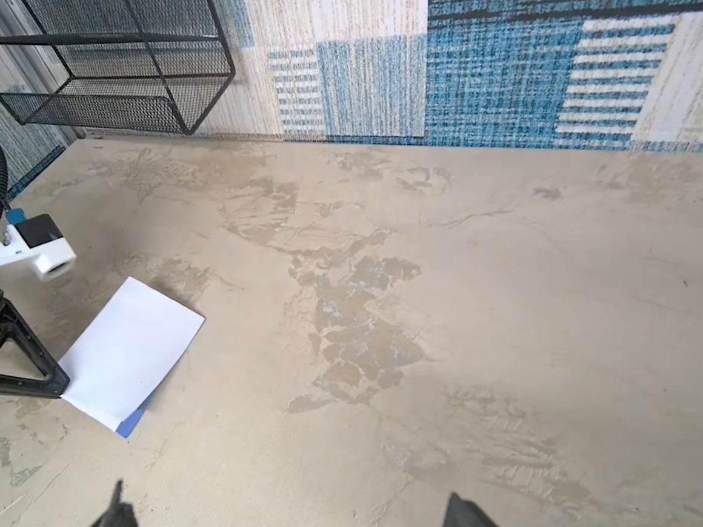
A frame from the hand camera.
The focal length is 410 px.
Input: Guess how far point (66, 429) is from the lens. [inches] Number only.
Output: 12.5
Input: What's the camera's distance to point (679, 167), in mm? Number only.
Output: 439
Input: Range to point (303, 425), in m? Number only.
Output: 0.305
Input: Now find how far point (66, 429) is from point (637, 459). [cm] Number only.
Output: 42.8
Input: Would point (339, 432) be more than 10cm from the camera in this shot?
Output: Yes.
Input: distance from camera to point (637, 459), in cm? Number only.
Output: 27.4
